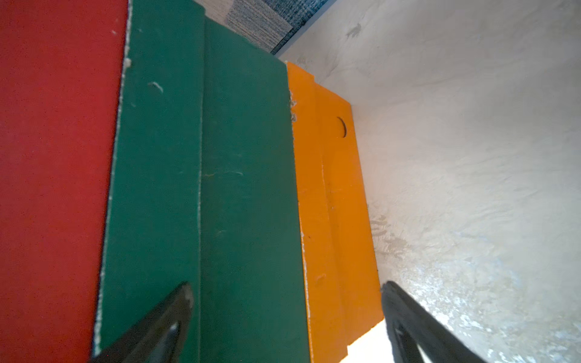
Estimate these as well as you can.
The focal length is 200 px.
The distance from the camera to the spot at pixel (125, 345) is 6 centimetres.
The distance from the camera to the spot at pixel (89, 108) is 9 centimetres.
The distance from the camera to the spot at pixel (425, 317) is 7 centimetres.
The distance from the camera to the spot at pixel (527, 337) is 15 centimetres.
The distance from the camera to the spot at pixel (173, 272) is 10 centimetres.
